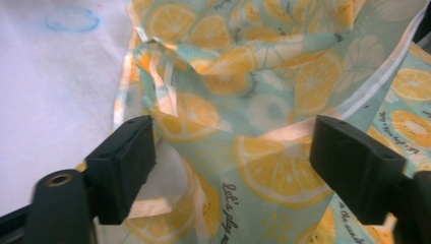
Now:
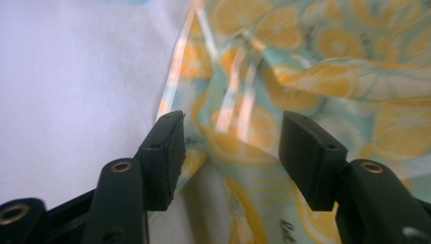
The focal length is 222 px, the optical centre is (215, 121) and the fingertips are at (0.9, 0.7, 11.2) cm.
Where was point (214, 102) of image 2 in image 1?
[151, 93]
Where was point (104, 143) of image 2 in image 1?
[71, 143]
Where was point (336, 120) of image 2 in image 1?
[266, 96]
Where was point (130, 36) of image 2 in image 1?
[83, 57]
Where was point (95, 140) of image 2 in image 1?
[63, 141]
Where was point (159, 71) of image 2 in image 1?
[111, 81]
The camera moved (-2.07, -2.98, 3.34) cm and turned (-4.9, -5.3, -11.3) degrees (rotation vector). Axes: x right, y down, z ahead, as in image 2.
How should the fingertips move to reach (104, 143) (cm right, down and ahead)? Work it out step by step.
In image 1: (71, 143)
Lens distortion: small
With the camera's turn undone = (71, 143) rotated by (4.9, 5.3, 11.3) degrees = (99, 98)
Parallax in y = 98 - 143 = -45 px
Pixels from centre = 98 - 121 = -23 px
Depth = (focal length * move down - pixels from centre * move ahead) / parallax = (222 * (-2.98) - (-23) * 3.34) / (-45) = (-661.56 - (-76.82)) / (-45) = -584.74 / (-45) = 13.0 cm
Right of the camera = (x - centre x) * depth / focal length = (104 - 215) * 13.0 / 222 = -6.5 cm
Down from the camera = (y - centre y) * depth / focal length = (143 - 121) * 13.0 / 222 = 1.3 cm
Offset = (right, down, depth) - fingertips = (-6.5, 1.3, 13.0) - (0.9, 0.7, 11.2) = (-7.4, 0.6, 1.8) cm
Is that point where the fingertips would close? no
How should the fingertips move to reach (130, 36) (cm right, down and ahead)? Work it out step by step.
In image 1: (83, 57)
Lens distortion: small
With the camera's turn undone = (83, 57) rotated by (4.9, 5.3, 11.3) degrees = (122, 17)
Parallax in y = 17 - 36 = -19 px
Pixels from centre = 17 - 121 = -104 px
Depth = (focal length * move down - pixels from centre * move ahead) / parallax = (222 * (-2.98) - (-104) * 3.34) / (-19) = (-661.56 - (-347.36)) / (-19) = -314.2 / (-19) = 16.5 cm
Right of the camera = (x - centre x) * depth / focal length = (130 - 215) * 16.5 / 222 = -6.3 cm
Down from the camera = (y - centre y) * depth / focal length = (36 - 121) * 16.5 / 222 = -6.3 cm
Offset = (right, down, depth) - fingertips = (-6.3, -6.3, 16.5) - (0.9, 0.7, 11.2) = (-7.2, -7.0, 5.3) cm
Is that point where the fingertips would close? no
